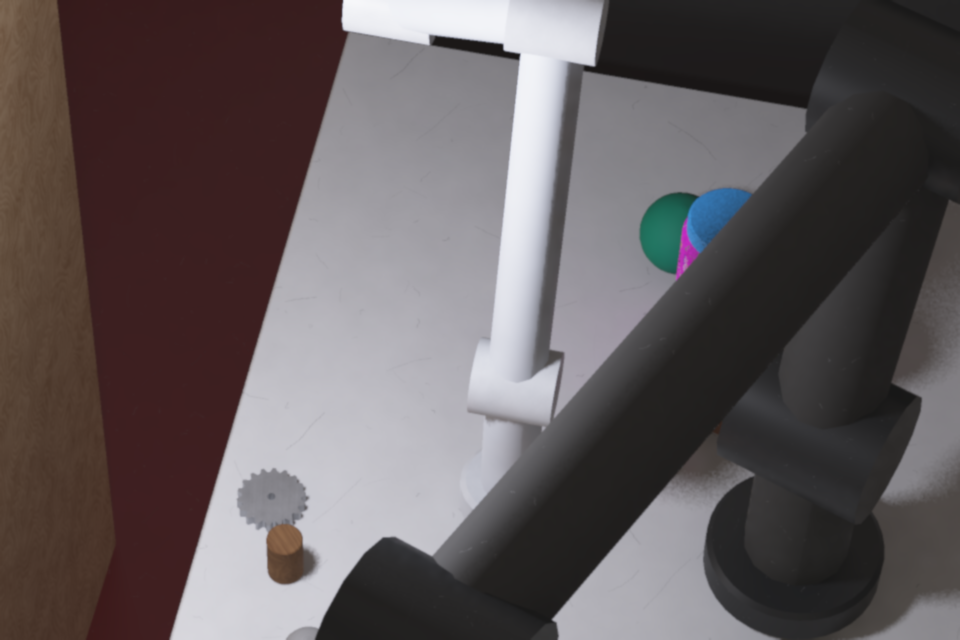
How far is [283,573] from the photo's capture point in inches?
96.21

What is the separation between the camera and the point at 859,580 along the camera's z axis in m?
2.434

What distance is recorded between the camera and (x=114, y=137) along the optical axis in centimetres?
389.5

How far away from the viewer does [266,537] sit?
243.1 cm

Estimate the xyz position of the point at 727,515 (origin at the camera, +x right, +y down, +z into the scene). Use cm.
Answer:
(18.7, 14.8, 246.5)

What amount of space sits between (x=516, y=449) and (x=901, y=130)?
468 millimetres

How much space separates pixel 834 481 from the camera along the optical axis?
2.282 m

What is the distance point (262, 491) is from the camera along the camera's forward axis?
249.5 centimetres

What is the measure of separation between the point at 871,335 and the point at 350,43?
0.720 metres

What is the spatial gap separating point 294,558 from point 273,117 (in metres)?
1.553

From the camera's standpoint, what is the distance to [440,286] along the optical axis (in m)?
2.629

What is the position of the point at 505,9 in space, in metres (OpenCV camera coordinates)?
(0.017, -0.207, 2.173)

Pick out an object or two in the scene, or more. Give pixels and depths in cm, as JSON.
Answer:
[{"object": "cylinder", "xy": [285, 554], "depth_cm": 242.3}]

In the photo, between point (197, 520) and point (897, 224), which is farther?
point (197, 520)

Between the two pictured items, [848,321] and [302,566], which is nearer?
[848,321]

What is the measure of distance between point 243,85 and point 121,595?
73.1 centimetres

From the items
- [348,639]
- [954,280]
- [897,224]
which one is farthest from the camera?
[954,280]

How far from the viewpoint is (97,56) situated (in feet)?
13.025
